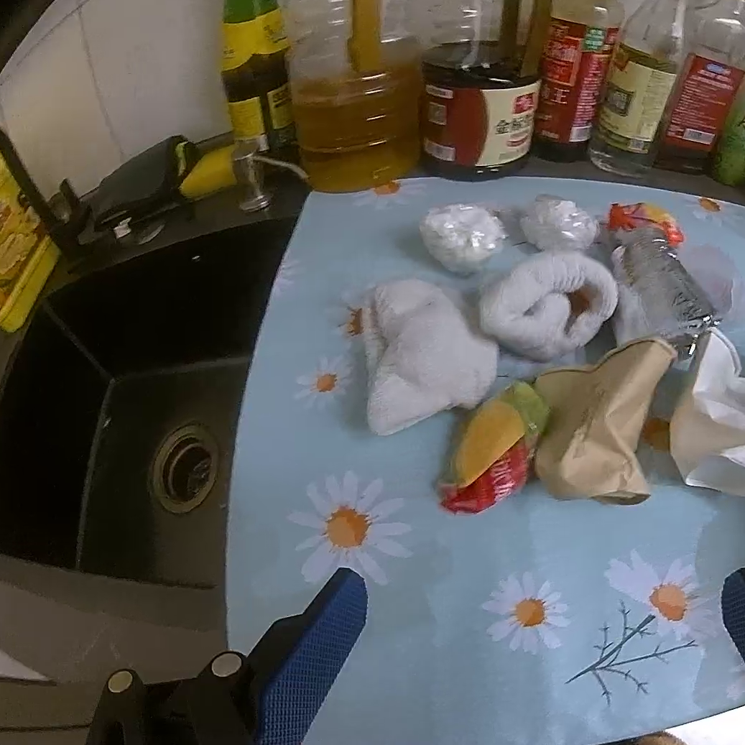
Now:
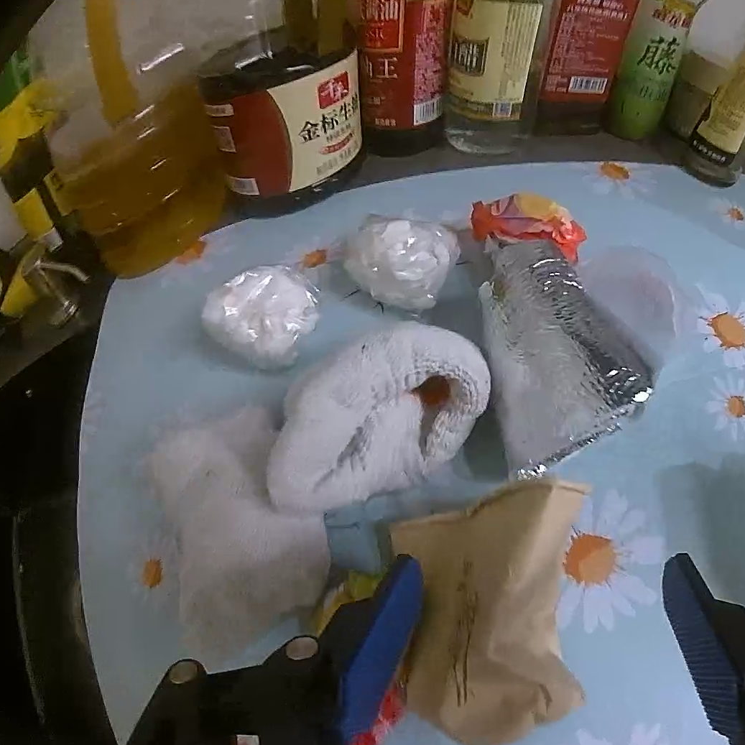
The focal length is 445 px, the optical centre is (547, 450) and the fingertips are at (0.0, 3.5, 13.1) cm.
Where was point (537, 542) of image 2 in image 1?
[642, 371]
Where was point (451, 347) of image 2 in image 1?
[600, 271]
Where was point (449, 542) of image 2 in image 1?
[581, 380]
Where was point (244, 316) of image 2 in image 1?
[456, 230]
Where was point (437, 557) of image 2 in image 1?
[572, 387]
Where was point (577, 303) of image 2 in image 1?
[675, 265]
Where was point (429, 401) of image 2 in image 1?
[575, 308]
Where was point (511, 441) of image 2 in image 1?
[621, 339]
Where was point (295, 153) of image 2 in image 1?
[489, 139]
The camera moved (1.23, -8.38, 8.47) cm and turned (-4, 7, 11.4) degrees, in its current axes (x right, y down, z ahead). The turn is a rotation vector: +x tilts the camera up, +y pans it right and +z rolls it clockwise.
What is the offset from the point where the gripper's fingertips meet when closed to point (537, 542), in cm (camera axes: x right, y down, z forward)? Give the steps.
Same point in image 1: (642, 371)
Lens distortion: small
Without the rotation = (642, 371) rotated by (4, -7, -11.4) degrees = (567, 328)
Parallax in y = 328 - 542 = -214 px
Pixels from centre = 328 - 450 = -122 px
Depth = (focal length × move down - pixels from centre × move ahead) / parallax = (445 × (-8.38) - (-122) × 8.47) / (-214) = (-3729.1 - (-1033.34)) / (-214) = -2695.76 / (-214) = 12.6 cm
Right of the camera = (x - centre x) × depth / focal length = (537 - 547) × 12.6 / 445 = -0.3 cm
Down from the camera = (y - centre y) × depth / focal length = (542 - 450) × 12.6 / 445 = 2.6 cm
Offset = (right, down, depth) - fingertips = (-0.3, 2.6, 12.6) - (0.0, 3.5, 13.1) = (-0.3, -0.9, -0.5) cm
Between the fingers? yes
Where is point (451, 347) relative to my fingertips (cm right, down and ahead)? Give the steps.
Same point in image 1: (600, 271)
Lens distortion: too large to triangulate
Depth by eye ≈ 14.4 cm
Right of the camera ≈ -3.2 cm
Down from the camera ≈ -3.5 cm
Offset = (right, down, depth) - fingertips = (-3.2, -3.5, 14.4) - (0.0, 3.5, 13.1) = (-3.2, -7.0, 1.3) cm
Between the fingers? no
